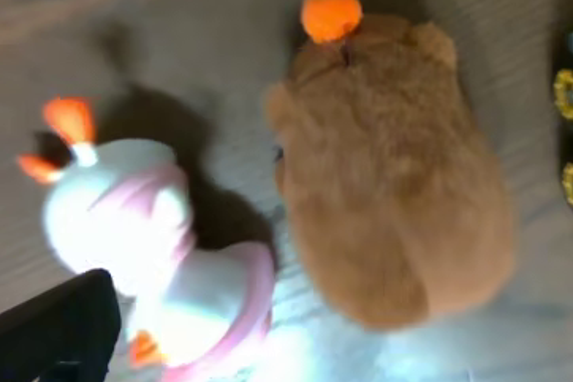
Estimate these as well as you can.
Sweeping across the image from its right edge, which of the white-and-pink toy or the brown plush would the gripper draw level with first?
The brown plush
Sorting by position in the frame with the highest in the image listed first, which of the white-and-pink toy or the brown plush comes first?
The brown plush
Suppose the picture is spun 180°: on which side of the brown plush does the white-and-pink toy land, right or left?
Right
